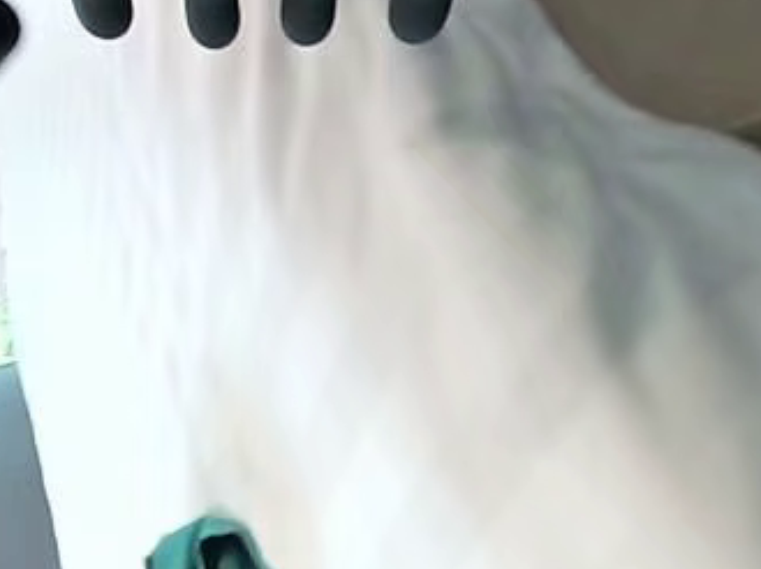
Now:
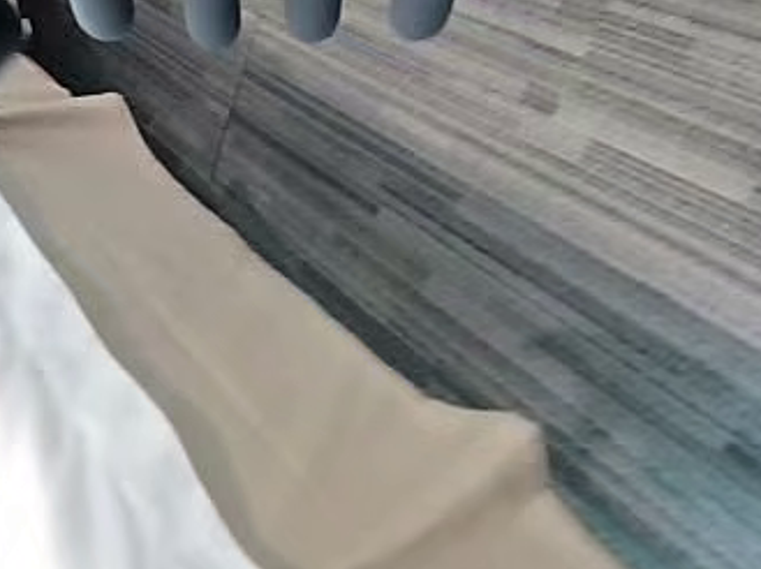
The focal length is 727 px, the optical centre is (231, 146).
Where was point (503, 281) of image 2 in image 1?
out of view
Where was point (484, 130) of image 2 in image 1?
out of view
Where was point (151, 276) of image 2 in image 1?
out of view
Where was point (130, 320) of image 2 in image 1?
out of view
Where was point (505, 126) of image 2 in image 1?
out of view
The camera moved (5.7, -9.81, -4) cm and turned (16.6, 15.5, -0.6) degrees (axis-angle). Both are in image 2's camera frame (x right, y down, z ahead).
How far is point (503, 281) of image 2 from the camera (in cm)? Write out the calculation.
Same point in image 1: out of view, so can't triangulate
Depth ~ 67.2 cm
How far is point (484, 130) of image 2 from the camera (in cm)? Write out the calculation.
Same point in image 1: out of view, so can't triangulate
Depth ~ 68.1 cm
